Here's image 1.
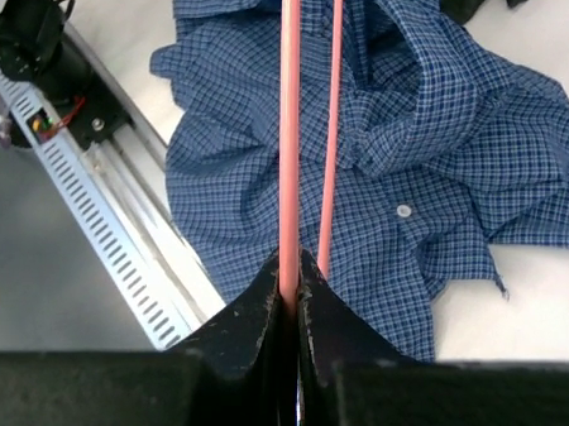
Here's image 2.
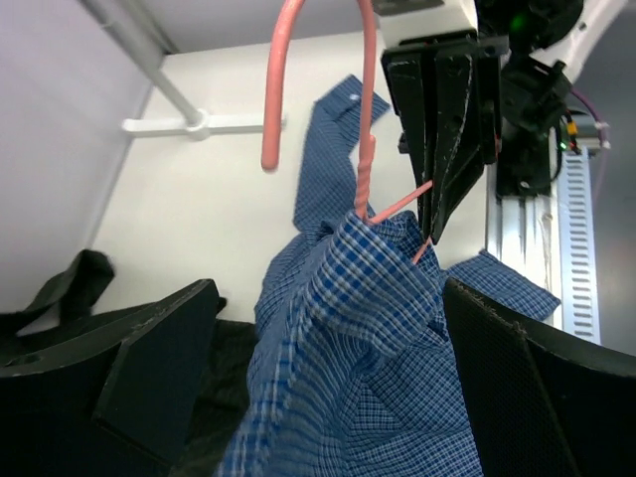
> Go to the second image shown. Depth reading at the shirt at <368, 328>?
About 19.5 cm.
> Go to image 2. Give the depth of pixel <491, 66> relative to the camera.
I'd say 24.2 cm.
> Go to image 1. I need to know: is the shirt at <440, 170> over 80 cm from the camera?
No
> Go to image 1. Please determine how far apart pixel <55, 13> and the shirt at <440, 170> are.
Around 43.4 cm.
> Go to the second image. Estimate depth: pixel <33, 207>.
Somewhere near 66.8 cm.
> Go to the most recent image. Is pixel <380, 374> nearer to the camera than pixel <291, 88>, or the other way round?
I'd say pixel <380, 374>.
